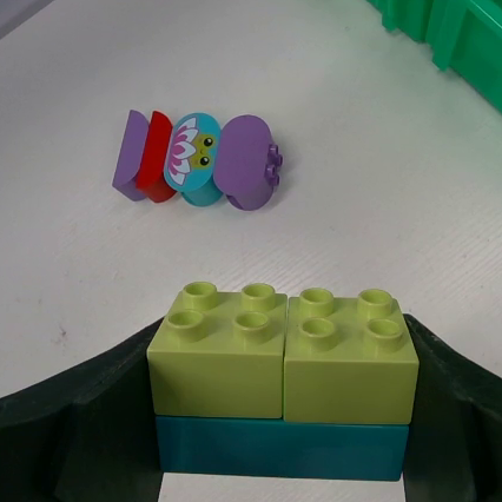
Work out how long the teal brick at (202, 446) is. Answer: The length of the teal brick at (202, 446) is about 61 mm.
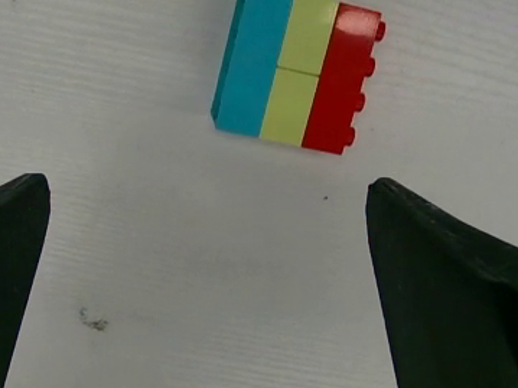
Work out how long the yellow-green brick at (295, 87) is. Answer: The length of the yellow-green brick at (295, 87) is about 30 mm.
